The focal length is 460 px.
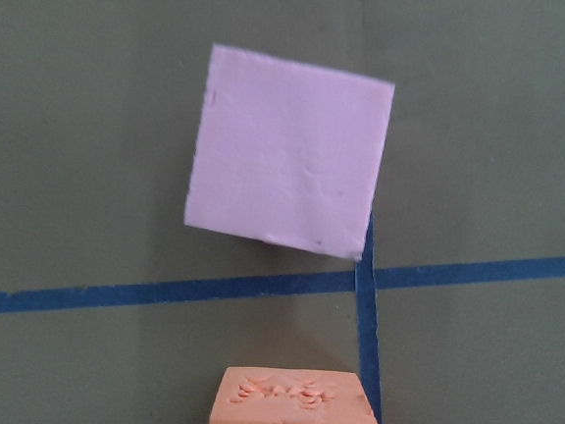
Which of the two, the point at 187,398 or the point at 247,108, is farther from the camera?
the point at 187,398

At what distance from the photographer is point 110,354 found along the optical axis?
0.213m

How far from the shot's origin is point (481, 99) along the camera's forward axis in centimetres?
21.5

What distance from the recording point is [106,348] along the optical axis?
21.3cm

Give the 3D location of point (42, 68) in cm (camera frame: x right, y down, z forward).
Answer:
(-10.9, -6.5, 21.1)

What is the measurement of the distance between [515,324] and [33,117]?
24.6 cm

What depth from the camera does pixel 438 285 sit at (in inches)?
8.50

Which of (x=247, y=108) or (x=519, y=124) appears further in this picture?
(x=519, y=124)

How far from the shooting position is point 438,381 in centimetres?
21.6

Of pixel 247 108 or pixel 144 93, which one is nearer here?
pixel 247 108

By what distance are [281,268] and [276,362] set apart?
4.5 cm

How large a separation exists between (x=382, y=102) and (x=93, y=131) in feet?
0.437

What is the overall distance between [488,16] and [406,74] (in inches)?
1.88

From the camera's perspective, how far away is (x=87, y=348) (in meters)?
0.213

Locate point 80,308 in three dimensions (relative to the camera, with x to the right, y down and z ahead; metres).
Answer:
(-0.093, 0.045, 0.212)

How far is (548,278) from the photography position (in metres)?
0.217

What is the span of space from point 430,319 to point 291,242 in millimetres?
99

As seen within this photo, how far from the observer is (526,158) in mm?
216

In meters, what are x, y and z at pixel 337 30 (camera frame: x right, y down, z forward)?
(0.026, -0.084, 0.214)

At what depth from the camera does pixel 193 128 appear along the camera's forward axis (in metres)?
0.213

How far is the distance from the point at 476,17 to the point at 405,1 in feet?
0.113
